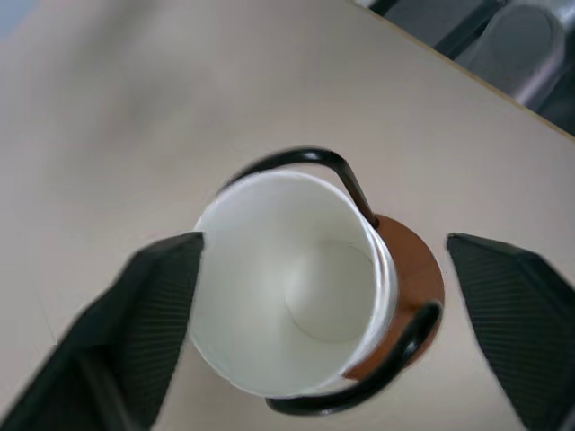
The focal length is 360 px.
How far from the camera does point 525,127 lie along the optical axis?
8.64 inches

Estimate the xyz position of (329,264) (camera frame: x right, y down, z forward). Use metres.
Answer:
(0.025, 0.028, 0.208)

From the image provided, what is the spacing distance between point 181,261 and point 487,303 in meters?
0.073

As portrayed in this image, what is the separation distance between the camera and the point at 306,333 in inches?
7.85

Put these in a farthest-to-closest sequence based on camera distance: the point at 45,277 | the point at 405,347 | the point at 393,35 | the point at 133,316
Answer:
1. the point at 45,277
2. the point at 393,35
3. the point at 405,347
4. the point at 133,316

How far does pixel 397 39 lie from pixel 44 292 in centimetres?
37.1

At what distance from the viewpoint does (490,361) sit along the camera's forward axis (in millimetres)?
82

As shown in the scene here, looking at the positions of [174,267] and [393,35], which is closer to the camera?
[174,267]

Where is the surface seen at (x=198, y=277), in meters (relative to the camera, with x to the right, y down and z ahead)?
(-0.025, 0.017, 0.099)

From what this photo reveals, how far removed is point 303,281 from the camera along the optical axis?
0.686 ft

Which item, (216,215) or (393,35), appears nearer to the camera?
(216,215)

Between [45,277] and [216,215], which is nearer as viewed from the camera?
[216,215]

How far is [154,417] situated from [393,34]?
0.913 ft

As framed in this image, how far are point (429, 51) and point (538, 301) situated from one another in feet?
0.760

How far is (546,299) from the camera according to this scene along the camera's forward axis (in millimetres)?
65

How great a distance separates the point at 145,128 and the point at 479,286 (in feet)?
1.019

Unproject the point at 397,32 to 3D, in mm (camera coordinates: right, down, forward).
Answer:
(81, -136, 258)

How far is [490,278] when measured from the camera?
83 mm

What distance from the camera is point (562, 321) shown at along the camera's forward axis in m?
0.061

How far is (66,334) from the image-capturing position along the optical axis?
2.43 inches

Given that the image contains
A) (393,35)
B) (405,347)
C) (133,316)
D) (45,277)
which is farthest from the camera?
(45,277)

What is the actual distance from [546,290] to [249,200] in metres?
0.093

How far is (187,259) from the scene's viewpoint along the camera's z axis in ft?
0.292
